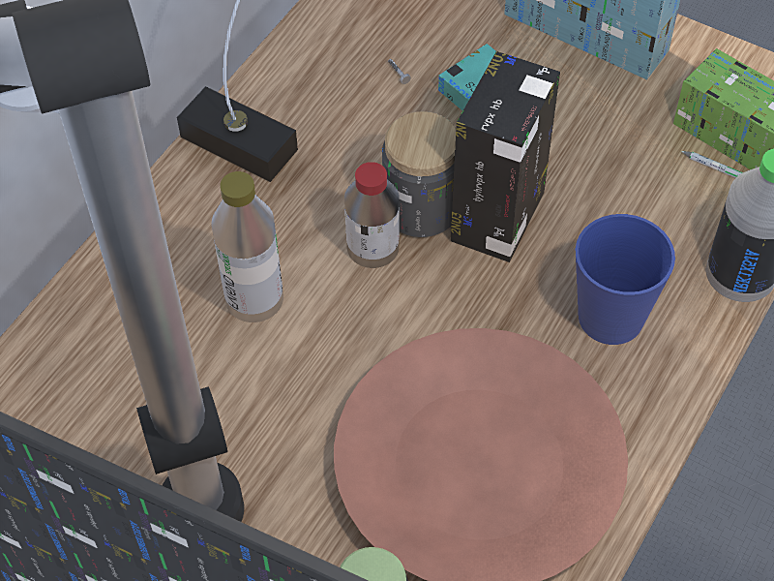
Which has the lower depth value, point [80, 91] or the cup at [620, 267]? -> Point [80, 91] is closer to the camera.
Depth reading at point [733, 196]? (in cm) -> It's roughly 131 cm from the lens.
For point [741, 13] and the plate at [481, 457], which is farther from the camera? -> My answer is point [741, 13].
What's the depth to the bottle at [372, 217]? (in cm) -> About 136 cm.
